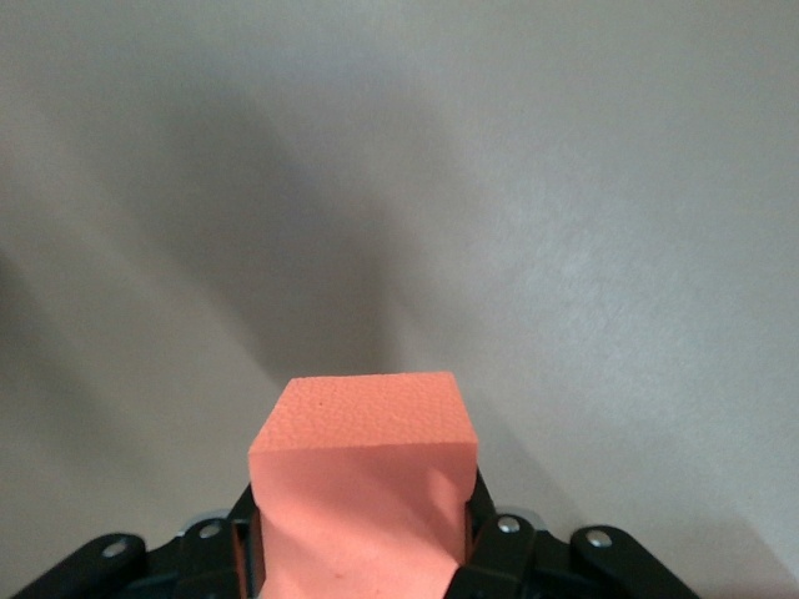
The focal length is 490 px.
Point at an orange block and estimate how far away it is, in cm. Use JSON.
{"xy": [365, 461], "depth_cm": 12.7}
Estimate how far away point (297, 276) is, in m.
0.249
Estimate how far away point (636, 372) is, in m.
0.246
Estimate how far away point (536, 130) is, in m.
0.223
